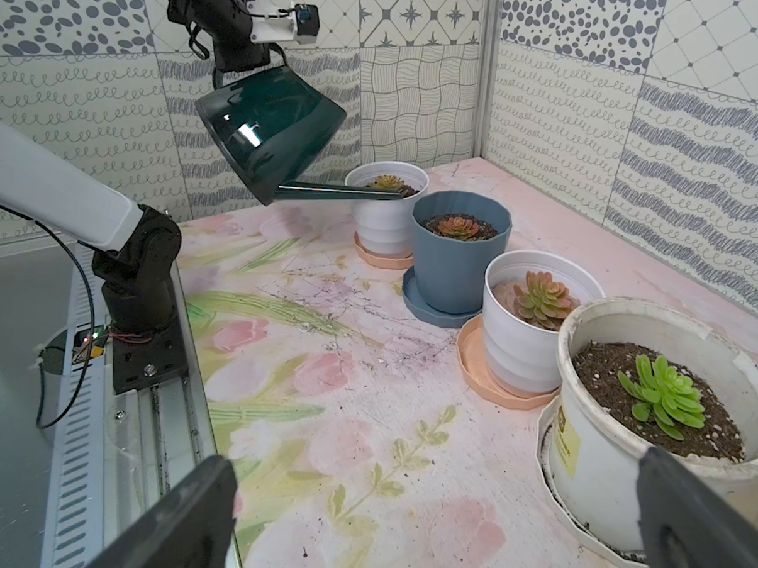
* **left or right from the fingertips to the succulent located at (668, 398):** right
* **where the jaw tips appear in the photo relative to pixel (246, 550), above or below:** above
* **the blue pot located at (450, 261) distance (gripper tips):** 0.43 metres
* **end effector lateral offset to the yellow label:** 0.12 metres right
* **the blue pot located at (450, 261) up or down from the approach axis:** down
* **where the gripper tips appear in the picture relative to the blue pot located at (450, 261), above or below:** below
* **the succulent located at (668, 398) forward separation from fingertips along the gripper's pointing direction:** 0.18 metres
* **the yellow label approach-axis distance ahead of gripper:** 0.19 metres
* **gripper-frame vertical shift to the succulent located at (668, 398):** 0.17 metres down
